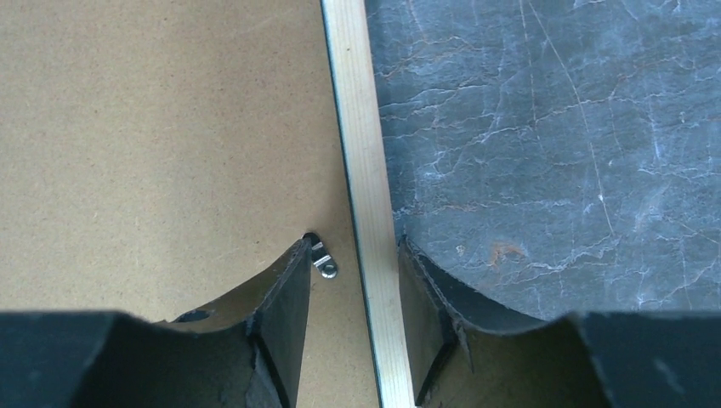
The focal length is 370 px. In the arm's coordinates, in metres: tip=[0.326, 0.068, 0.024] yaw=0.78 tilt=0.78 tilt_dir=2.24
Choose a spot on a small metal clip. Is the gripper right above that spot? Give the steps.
Small metal clip: pixel (324, 263)
Spot straight below the gripper: (354, 245)
Gap right in the image ≈ -0.012 m
Gap up in the image ≈ -0.011 m
Image right, in the arm's axes = (cos(yaw), sin(yaw)) = (cos(0.78), sin(0.78)) = (0.711, 0.703)
Image up, in the arm's axes = (-sin(yaw), cos(yaw)) = (-0.703, 0.711)
Move = gap right × image right + gap up × image up = -0.012 × (0.711, 0.703) + (-0.011) × (-0.703, 0.711) = (-0.001, -0.016) m
Target = tip + move = (0.326, 0.068) + (-0.001, -0.016) = (0.325, 0.052) m
Distance to move = √((-0.001)² + (-0.016)²) = 0.016 m
Lined up (within 0.02 m)? 0.016 < 0.02, so yes
